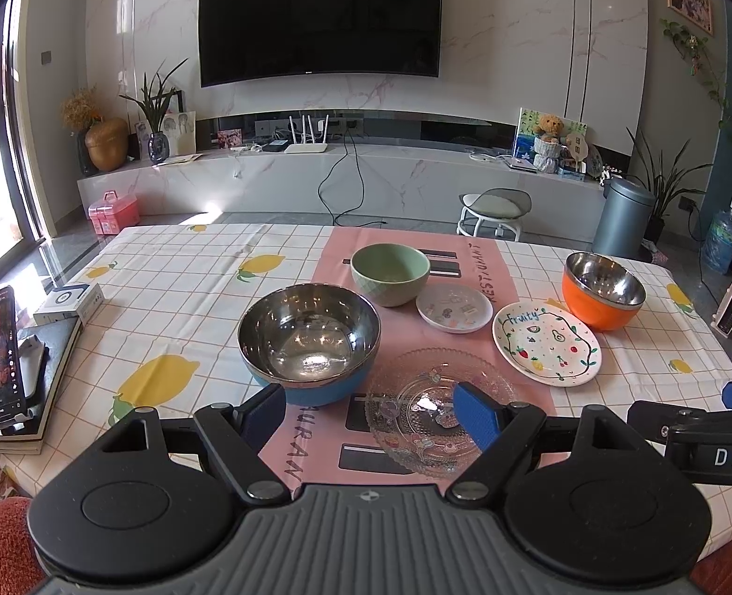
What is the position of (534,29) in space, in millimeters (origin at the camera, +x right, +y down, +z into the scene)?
(803, -1292, 1154)

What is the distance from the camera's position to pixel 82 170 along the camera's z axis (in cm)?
158.5

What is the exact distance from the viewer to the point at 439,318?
16.24 inches

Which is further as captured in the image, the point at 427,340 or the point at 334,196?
the point at 334,196

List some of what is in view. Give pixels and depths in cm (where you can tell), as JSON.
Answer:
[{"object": "small box", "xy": [70, 303], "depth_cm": 37.2}, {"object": "pink mat", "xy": [415, 241]}, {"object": "blue steel bowl", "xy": [309, 350], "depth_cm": 31.8}, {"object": "clear glass plate", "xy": [433, 409]}, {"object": "orange steel bowl", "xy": [604, 290]}, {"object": "green bowl", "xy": [389, 274]}]

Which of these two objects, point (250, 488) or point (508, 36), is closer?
point (250, 488)

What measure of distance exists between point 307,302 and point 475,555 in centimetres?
31.0

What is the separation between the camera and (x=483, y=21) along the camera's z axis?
118.0 cm

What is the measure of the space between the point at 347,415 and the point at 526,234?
1516mm

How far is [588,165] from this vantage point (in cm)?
143.3

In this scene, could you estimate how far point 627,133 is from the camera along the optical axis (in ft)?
4.406

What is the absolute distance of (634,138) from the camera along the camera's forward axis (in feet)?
4.397

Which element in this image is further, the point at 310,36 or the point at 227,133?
the point at 227,133

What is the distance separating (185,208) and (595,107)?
2239 mm

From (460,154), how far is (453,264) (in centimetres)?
129.1

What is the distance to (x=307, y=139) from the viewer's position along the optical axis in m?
1.593

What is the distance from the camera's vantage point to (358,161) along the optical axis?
1465 mm

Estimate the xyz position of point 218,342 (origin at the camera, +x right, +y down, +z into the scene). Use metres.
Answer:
(-0.169, 0.051, 0.373)
